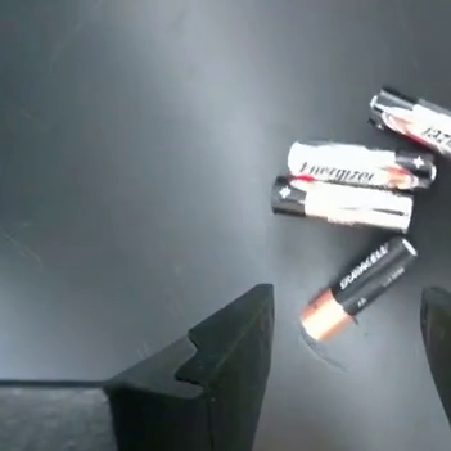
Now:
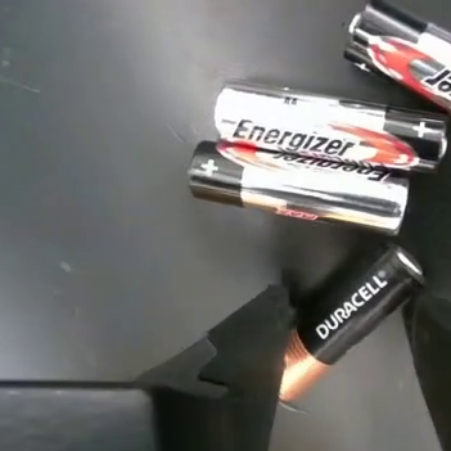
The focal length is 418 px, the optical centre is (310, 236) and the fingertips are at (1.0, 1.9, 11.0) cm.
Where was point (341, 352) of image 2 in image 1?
[357, 302]
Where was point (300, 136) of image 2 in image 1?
[341, 171]
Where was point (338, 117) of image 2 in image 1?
[365, 157]
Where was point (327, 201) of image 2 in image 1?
[359, 212]
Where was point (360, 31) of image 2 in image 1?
[377, 105]
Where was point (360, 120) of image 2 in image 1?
[379, 158]
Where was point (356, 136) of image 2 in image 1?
[377, 169]
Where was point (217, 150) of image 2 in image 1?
[289, 182]
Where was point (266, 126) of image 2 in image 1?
[320, 165]
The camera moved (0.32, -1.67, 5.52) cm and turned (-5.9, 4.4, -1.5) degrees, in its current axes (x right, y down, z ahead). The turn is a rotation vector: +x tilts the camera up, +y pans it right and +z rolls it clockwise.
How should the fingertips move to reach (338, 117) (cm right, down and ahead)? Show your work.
Match in image 1: (365, 157)
Lens distortion: small
Without the rotation = (365, 157) rotated by (5.9, -4.4, 1.5) degrees = (336, 113)
Parallax in y = 113 - 117 = -4 px, too small to triangulate
Estimated depth: about 9.4 cm
Right of the camera = (x - centre x) * depth / focal length = (338 - 310) * 9.4 / 418 = 0.6 cm
Down from the camera = (y - centre y) * depth / focal length = (117 - 236) * 9.4 / 418 = -2.7 cm
Offset = (right, down, depth) - fingertips = (0.6, -2.7, 9.4) - (1.0, 1.9, 11.0) = (-0.4, -4.6, -1.6) cm
Between the fingers? no
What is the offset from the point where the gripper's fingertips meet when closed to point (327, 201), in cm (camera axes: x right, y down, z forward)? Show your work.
Match in image 1: (359, 212)
Lens distortion: small
Without the rotation = (359, 212) rotated by (5.9, -4.4, 1.5) degrees = (328, 170)
Parallax in y = 170 - 201 = -31 px
Pixels from centre = 170 - 236 = -66 px
Depth = (focal length * move down - pixels from centre * move ahead) / parallax = (418 * (-1.67) - (-66) * 5.52) / (-31) = (-698.06 - (-364.32)) / (-31) = -333.74 / (-31) = 10.8 cm
Right of the camera = (x - centre x) * depth / focal length = (327 - 310) * 10.8 / 418 = 0.4 cm
Down from the camera = (y - centre y) * depth / focal length = (201 - 236) * 10.8 / 418 = -0.9 cm
Offset = (right, down, depth) - fingertips = (0.4, -0.9, 10.8) - (1.0, 1.9, 11.0) = (-0.6, -2.8, -0.2) cm
Between the fingers? no
